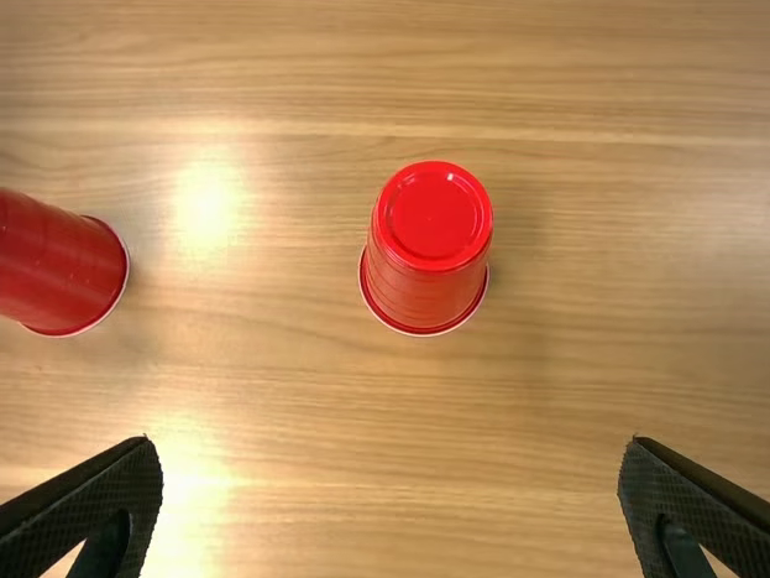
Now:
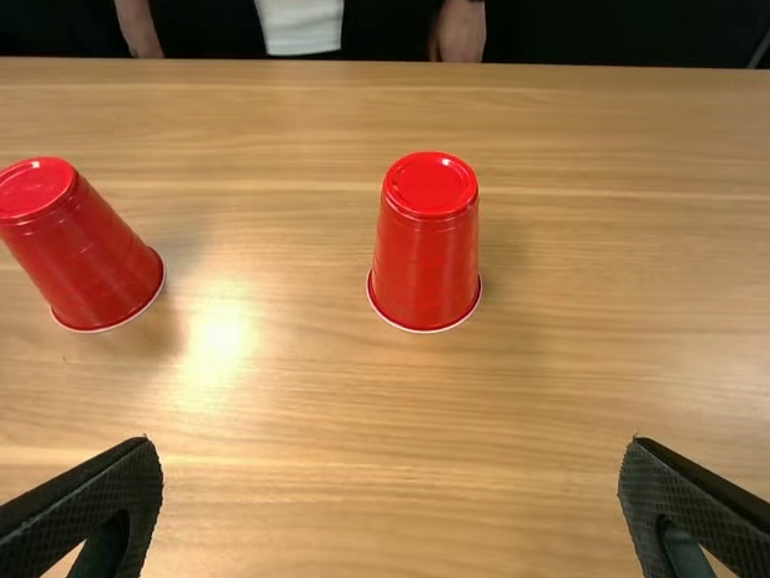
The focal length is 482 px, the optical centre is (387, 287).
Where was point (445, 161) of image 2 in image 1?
[449, 176]
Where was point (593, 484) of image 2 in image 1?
[584, 503]
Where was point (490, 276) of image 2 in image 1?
[498, 261]
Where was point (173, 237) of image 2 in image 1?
[131, 206]
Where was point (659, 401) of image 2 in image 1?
[664, 415]
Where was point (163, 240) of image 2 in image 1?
[120, 212]
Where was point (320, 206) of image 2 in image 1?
[300, 159]
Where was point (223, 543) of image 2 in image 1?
[232, 561]
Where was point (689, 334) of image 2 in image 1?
[710, 336]
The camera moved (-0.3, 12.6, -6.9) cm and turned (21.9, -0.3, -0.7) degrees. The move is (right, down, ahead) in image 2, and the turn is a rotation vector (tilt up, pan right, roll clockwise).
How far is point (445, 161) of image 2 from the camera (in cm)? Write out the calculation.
In image 1: (449, 176)
Lens distortion: small
Corrected for the turn = (449, 176) rotated by (-21.9, 0.3, 0.7) degrees = (451, 364)
Parallax in y = 364 - 161 = 203 px
Pixels from centre = 364 - 287 = 77 px
Depth = (focal length · move down - pixels from centre · move ahead) / parallax = (482 · 12.6 - 77 · (-6.9)) / 203 = (6073.2 - (-531.3)) / 203 = 6604.5 / 203 = 32.5 cm
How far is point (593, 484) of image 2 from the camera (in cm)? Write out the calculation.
In image 1: (584, 503)
Lens distortion: small
Corrected for the turn = (584, 503) rotated by (-21.9, 0.3, 0.7) degrees = (645, 792)
Parallax in y = 792 - 484 = 308 px
Pixels from centre = 792 - 287 = 505 px
Depth = (focal length · move down - pixels from centre · move ahead) / parallax = (482 · 12.6 - 505 · (-6.9)) / 308 = (6073.2 - (-3484.5)) / 308 = 9557.7 / 308 = 31.0 cm
